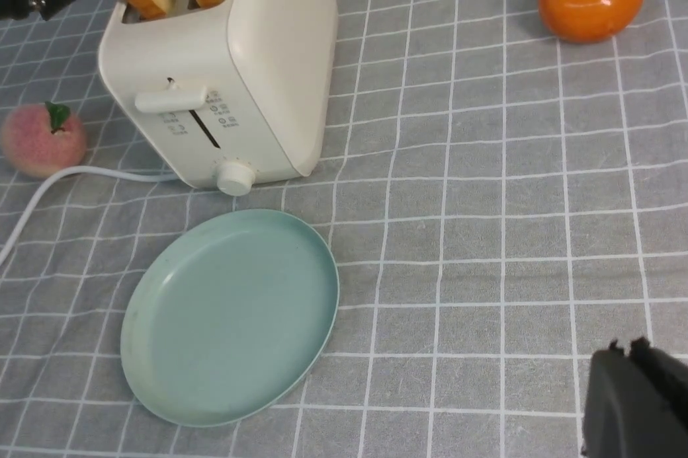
If someone claimed the plate at pixel x=230, y=318 is larger than the pink peach, would they be in error?
a. yes
b. no
b
Would a negative result for the width of the pink peach minus the width of the plate at pixel x=230, y=318 indicate a calculation mistake?
a. no
b. yes
a
Hooking the pink peach and towing it leftward across the picture would take it which way, toward the centre or away from the centre?
a. toward the centre
b. away from the centre
b
If the plate at pixel x=230, y=318 were pushed a little toward the right edge of the frame, would it get farther from the centre?
a. no
b. yes
a
To push the plate at pixel x=230, y=318 off the farther of the photo's left and right edges, which side of it do I poke, right or left?
a. right
b. left
b
